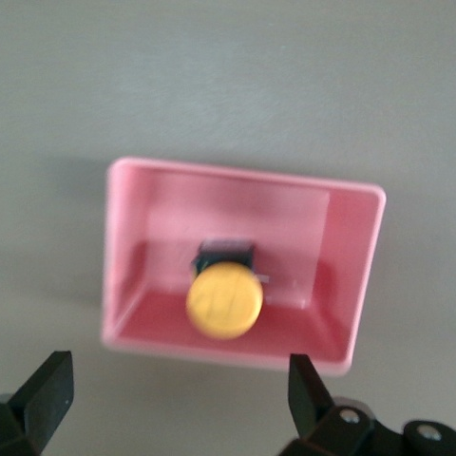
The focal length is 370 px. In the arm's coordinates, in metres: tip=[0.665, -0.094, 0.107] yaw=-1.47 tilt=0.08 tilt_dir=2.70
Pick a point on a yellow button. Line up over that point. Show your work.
Yellow button: at (226, 294)
Where the gripper would land: (191, 323)
Error right in the picture: about 0.020 m
Error up in the picture: about 0.017 m
Picture right, in the arm's axes = (cos(yaw), sin(yaw)) = (cos(-1.47), sin(-1.47)) = (0.101, -0.995)
Picture up, in the arm's axes = (-sin(yaw), cos(yaw)) = (0.995, 0.101)
Move = error right * picture right + error up * picture up = 0.020 * (0.101, -0.995) + 0.017 * (0.995, 0.101) = (0.019, -0.018) m
Target = tip + move = (0.665, -0.094) + (0.019, -0.018) = (0.684, -0.112) m
Distance to move = sqrt(0.019^2 + (-0.018)^2) = 0.026 m
Already lined up (within 0.02 m)? 0.026 >= 0.02, so no
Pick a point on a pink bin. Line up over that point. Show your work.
Pink bin: at (313, 228)
Where the gripper would land: (191, 323)
Error right in the picture: about 0.082 m
Error up in the picture: about 0.040 m
Picture right, in the arm's axes = (cos(yaw), sin(yaw)) = (cos(-1.47), sin(-1.47)) = (0.101, -0.995)
Picture up, in the arm's axes = (-sin(yaw), cos(yaw)) = (0.995, 0.101)
Move = error right * picture right + error up * picture up = 0.082 * (0.101, -0.995) + 0.040 * (0.995, 0.101) = (0.048, -0.078) m
Target = tip + move = (0.665, -0.094) + (0.048, -0.078) = (0.713, -0.172) m
Distance to move = sqrt(0.048^2 + (-0.078)^2) = 0.092 m
Already lined up (within 0.02 m)? 0.092 >= 0.02, so no
